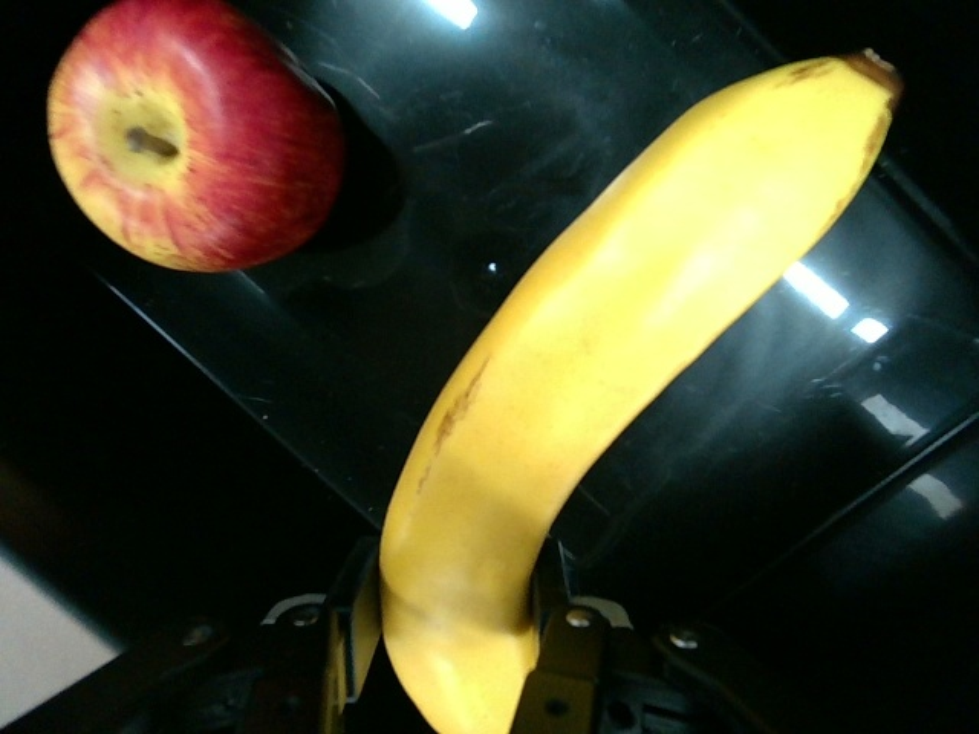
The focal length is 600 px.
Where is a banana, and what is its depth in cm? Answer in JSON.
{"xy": [612, 369], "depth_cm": 11.4}
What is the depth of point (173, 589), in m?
0.17
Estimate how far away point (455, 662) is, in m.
0.14
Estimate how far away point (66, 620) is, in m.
0.15
